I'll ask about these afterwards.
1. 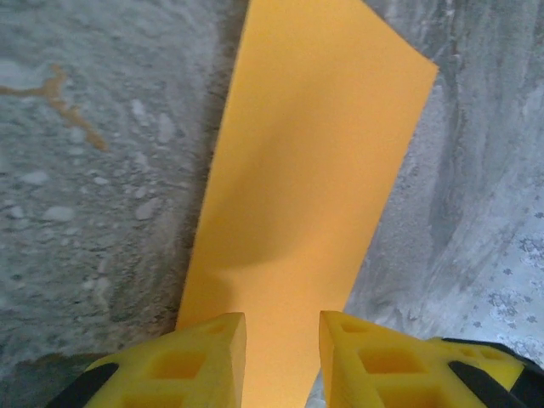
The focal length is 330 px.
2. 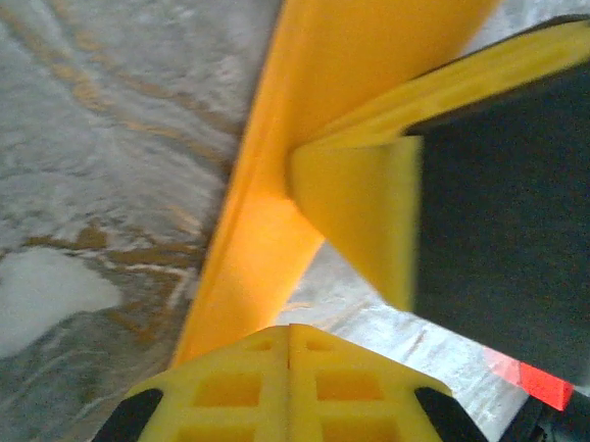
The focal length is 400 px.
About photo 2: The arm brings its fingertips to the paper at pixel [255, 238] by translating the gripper 0.7 cm left, 2.2 cm up and 1.3 cm forward.
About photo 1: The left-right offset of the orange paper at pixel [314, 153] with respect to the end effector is 1.0 cm right.
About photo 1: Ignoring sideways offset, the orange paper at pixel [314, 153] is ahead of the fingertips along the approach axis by 2.5 cm.
